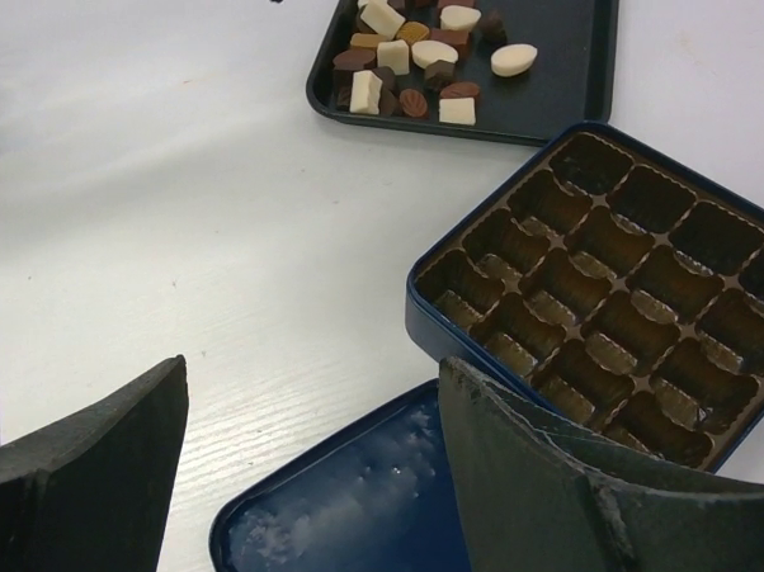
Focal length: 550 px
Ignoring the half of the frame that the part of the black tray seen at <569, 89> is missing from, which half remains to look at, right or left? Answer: right
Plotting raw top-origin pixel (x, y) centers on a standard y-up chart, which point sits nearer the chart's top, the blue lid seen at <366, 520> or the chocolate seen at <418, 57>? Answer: the blue lid
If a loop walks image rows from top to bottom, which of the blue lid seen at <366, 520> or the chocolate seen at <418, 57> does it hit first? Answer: the chocolate
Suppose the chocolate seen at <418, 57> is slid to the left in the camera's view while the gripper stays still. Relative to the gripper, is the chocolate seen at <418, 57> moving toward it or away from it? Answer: toward it
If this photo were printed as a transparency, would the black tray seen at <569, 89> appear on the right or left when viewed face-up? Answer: right
